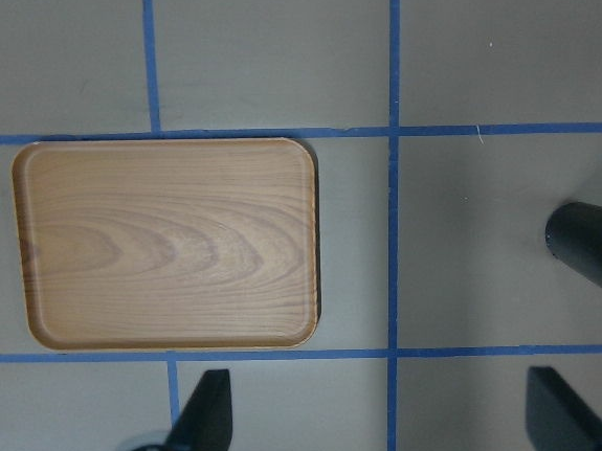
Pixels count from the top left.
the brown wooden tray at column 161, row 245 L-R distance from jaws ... Left: 20.0 centimetres
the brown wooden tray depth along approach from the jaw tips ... 34.8 centimetres
